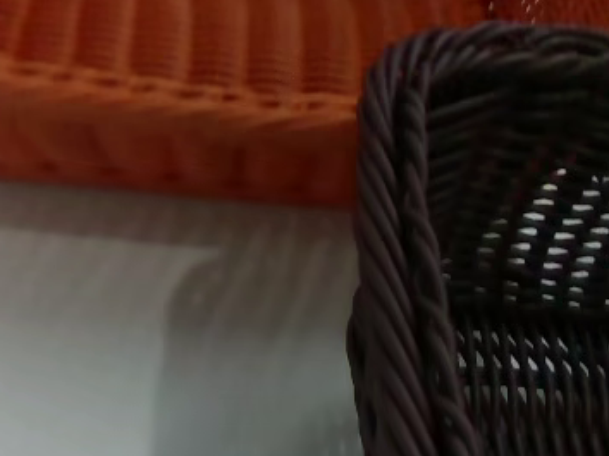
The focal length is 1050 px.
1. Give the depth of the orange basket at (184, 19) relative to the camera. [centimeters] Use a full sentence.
Looking through the camera, the orange basket at (184, 19) is about 50.2 centimetres away.
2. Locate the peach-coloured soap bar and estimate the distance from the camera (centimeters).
I don't see a peach-coloured soap bar.
